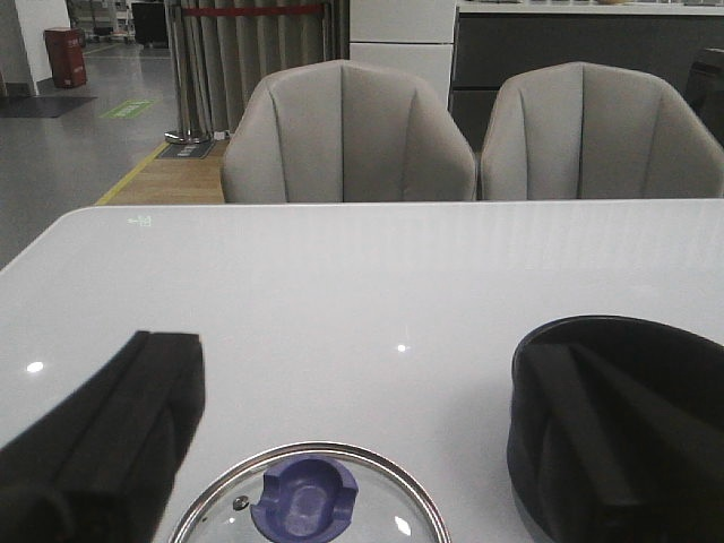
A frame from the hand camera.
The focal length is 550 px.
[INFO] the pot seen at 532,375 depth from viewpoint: 106 mm
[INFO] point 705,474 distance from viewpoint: 77 mm
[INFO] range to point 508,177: 1120 mm
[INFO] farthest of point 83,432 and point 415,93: Point 415,93
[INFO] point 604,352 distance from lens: 430 mm
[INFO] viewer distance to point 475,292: 637 mm
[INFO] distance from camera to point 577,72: 1194 mm
